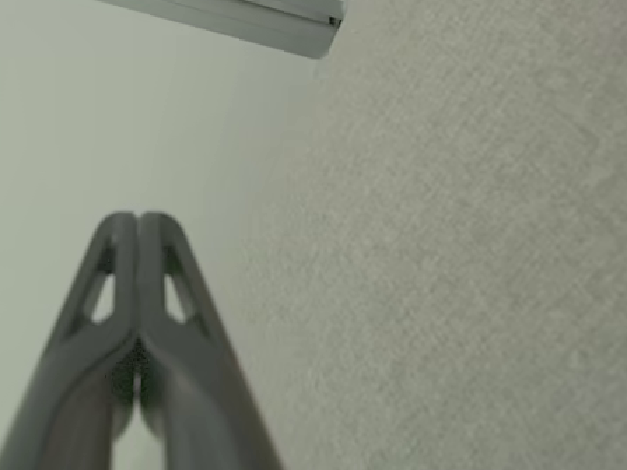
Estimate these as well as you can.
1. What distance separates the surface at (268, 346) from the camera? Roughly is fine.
37 cm
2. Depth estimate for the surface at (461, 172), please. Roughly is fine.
25 cm
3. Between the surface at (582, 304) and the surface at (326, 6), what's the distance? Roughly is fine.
55 cm
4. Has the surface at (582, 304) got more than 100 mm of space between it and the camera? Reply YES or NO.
YES
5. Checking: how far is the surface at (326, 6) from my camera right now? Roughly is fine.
69 cm
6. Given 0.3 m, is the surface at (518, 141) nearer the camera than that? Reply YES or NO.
YES
